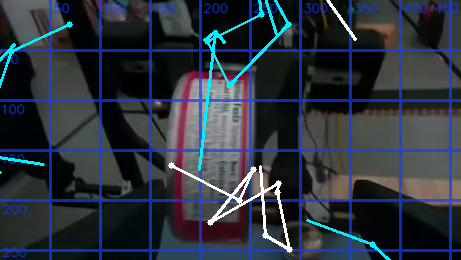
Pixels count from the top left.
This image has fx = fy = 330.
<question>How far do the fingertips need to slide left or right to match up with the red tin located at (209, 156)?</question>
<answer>19 millimetres left</answer>
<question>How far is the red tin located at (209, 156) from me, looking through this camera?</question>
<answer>about 113 millimetres</answer>
